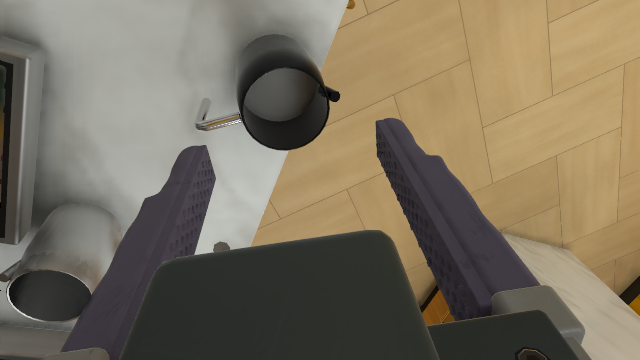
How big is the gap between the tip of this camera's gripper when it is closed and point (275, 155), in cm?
30.7

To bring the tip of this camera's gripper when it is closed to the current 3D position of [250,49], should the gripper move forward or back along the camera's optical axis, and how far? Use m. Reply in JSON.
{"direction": "forward", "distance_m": 0.209}

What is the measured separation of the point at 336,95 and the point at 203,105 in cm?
13.0

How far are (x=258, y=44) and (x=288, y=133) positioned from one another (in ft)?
0.292

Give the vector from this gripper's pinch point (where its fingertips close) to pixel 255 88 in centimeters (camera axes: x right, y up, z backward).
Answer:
(-5.3, 7.9, -22.5)

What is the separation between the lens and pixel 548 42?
144.4 cm

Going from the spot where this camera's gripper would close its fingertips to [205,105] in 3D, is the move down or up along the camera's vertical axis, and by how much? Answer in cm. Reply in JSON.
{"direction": "up", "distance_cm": 5.8}

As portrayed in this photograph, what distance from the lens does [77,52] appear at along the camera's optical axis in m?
0.377

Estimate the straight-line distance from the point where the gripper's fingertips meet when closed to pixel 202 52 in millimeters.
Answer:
278

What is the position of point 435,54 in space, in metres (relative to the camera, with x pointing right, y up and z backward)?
(0.408, 0.443, -1.389)

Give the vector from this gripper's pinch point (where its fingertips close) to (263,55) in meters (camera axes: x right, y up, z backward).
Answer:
(-0.038, 0.095, -0.173)

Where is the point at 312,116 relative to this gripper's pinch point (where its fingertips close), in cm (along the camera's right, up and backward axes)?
(0.4, 5.0, -22.3)

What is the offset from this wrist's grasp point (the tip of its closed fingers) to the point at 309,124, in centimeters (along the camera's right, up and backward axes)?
(0.1, 4.1, -21.4)

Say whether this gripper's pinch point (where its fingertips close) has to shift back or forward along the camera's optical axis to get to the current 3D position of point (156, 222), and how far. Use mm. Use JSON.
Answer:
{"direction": "back", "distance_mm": 53}

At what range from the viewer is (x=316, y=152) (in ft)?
4.938

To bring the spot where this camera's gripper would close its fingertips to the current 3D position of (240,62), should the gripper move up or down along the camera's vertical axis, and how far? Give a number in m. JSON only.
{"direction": "up", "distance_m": 0.101}

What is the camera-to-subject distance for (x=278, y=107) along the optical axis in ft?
1.336

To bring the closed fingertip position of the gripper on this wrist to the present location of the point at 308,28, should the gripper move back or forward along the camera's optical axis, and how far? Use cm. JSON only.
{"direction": "forward", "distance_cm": 23.6}

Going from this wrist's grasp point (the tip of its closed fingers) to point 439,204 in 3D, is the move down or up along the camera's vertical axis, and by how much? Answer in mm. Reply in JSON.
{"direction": "down", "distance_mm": 19}

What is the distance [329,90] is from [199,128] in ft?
0.384
